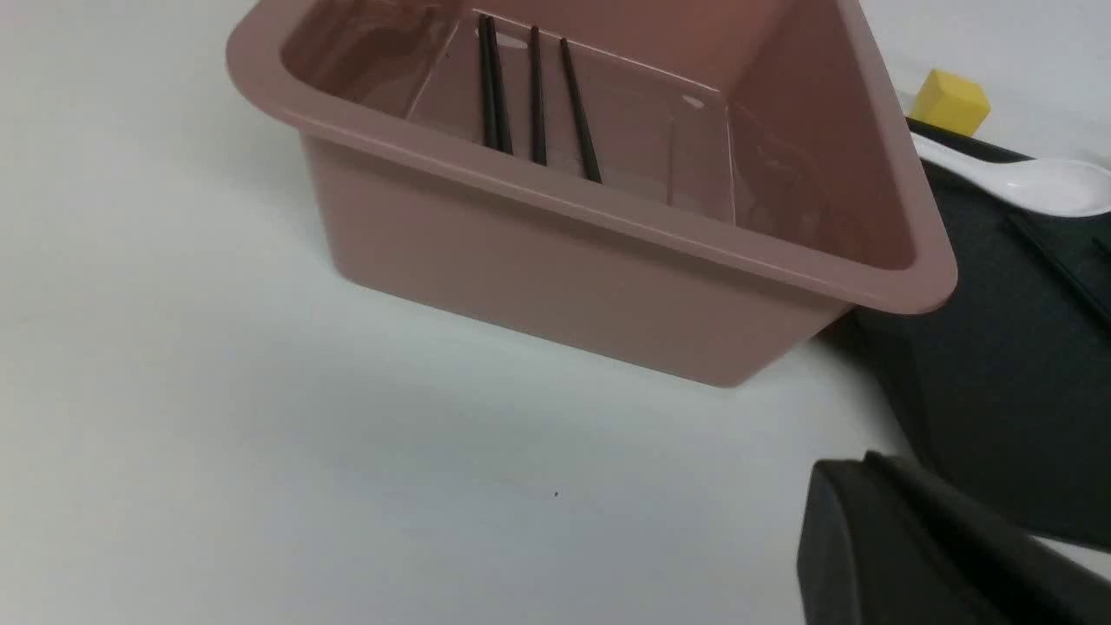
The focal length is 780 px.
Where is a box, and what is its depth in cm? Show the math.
Pixel: (564, 287)
Opposite edges: (316, 193), (931, 193)
Apparent size = 931 - 316 = 615 px
Actual size ~ 20.1 cm
Depth = focal length * actual size / apparent size = 780 * 20.1 / 615 = 25.5 cm
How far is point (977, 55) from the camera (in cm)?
59.6
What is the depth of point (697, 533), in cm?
25.3
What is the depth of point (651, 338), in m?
0.274
